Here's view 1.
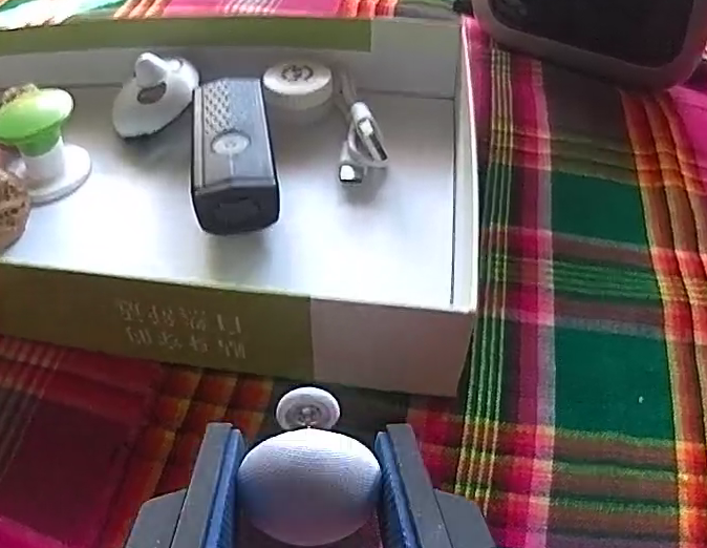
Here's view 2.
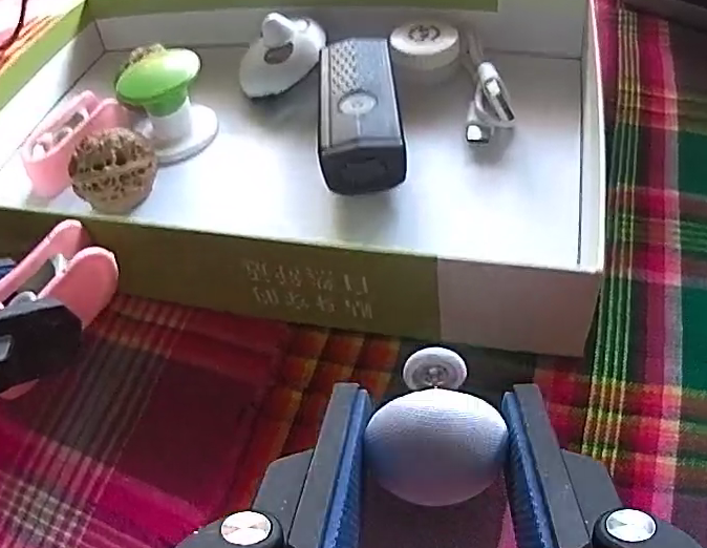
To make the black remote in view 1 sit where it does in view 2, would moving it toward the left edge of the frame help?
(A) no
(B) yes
(A)
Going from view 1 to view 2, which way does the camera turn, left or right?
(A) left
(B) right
(A)
